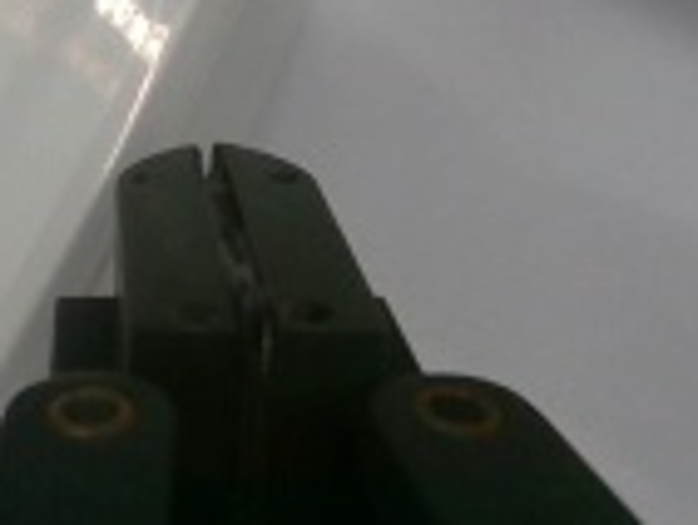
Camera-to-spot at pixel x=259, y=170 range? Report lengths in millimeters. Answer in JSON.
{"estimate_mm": 112}

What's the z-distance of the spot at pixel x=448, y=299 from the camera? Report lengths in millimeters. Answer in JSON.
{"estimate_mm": 163}

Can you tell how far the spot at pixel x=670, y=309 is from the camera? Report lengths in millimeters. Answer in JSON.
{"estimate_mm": 163}

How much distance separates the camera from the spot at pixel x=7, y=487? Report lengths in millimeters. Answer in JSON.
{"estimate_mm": 63}

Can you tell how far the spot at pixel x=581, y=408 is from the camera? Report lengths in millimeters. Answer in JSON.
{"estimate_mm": 160}

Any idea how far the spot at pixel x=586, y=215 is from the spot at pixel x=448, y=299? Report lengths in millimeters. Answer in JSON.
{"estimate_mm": 23}

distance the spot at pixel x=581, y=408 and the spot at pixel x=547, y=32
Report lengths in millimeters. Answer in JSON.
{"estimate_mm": 57}

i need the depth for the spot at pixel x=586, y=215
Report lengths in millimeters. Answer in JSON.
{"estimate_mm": 166}

